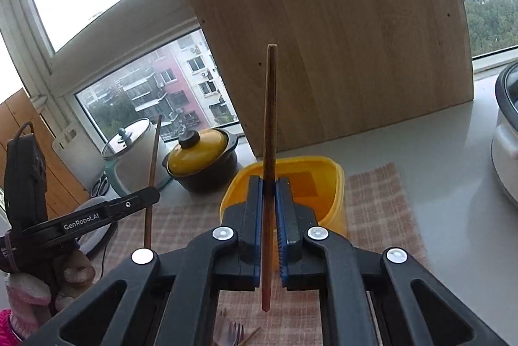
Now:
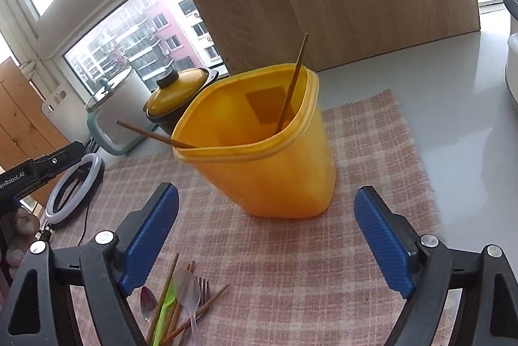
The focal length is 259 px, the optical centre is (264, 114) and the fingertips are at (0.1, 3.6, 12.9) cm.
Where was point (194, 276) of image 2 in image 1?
[228, 320]
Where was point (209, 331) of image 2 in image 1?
out of view
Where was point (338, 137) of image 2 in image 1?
[348, 205]
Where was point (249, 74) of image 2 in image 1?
[282, 159]
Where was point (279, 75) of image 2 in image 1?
[308, 163]
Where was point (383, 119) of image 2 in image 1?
[386, 190]
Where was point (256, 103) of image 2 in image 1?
[287, 182]
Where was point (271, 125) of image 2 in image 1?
[299, 198]
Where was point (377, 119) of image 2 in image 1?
[381, 190]
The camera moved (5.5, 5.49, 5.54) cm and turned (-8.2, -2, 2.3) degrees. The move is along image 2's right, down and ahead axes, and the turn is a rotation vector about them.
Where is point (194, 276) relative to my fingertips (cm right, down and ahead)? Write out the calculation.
In image 1: (228, 320)
Lens distortion: too large to triangulate
Estimated depth ≈ 26.2 cm
Right of the camera ≈ -8.5 cm
Down from the camera ≈ 19.7 cm
Offset = (right, down, depth) − fingertips = (-8.5, 19.7, 26.2) − (0.1, 3.6, 12.9) = (-8.6, 16.1, 13.3) cm
Between the fingers? no
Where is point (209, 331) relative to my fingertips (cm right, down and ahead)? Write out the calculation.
In image 1: out of view, so can't triangulate
Estimated depth ≈ 20.2 cm
Right of the camera ≈ -6.0 cm
Down from the camera ≈ 23.5 cm
Offset = (right, down, depth) − fingertips = (-6.0, 23.5, 20.2) − (0.1, 3.6, 12.9) = (-6.1, 19.9, 7.3) cm
Between the fingers? no
